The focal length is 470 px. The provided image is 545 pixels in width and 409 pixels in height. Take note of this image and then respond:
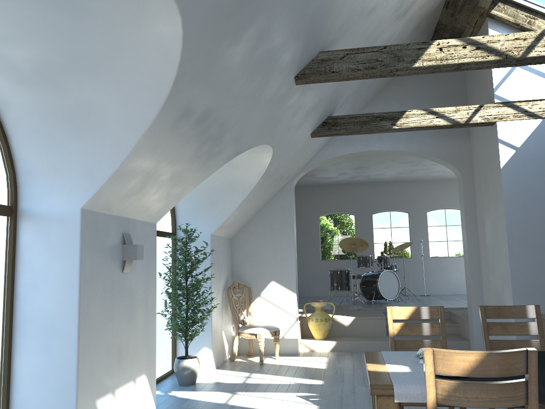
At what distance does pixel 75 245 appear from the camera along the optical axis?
3285 millimetres

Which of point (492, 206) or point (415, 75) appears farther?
point (415, 75)

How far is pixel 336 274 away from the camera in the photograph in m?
10.1

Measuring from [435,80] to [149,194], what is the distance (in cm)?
530

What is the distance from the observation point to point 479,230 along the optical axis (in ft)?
22.8

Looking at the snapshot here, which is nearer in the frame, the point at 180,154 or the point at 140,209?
the point at 180,154

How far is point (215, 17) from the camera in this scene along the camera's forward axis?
2.78 metres

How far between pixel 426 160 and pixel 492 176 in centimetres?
366

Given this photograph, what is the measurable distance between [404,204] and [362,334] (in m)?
5.33

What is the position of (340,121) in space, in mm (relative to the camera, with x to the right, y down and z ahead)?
(903, -1108, 6277)

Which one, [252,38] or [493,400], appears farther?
[252,38]

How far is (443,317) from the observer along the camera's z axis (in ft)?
12.8

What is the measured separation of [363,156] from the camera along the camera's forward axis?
9313mm

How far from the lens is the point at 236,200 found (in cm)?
635

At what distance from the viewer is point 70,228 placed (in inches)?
130

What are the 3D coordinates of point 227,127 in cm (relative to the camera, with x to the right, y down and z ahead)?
(-39, -67, 412)

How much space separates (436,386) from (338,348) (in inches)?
218

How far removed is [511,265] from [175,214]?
14.3ft

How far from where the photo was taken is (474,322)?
271 inches

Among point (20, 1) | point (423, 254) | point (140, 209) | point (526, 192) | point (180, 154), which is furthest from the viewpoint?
point (423, 254)

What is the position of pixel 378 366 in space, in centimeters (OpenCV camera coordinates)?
(67, 101, 296)

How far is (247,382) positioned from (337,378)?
108 centimetres

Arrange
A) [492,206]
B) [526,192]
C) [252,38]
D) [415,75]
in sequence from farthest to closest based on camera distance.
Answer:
[415,75], [492,206], [526,192], [252,38]
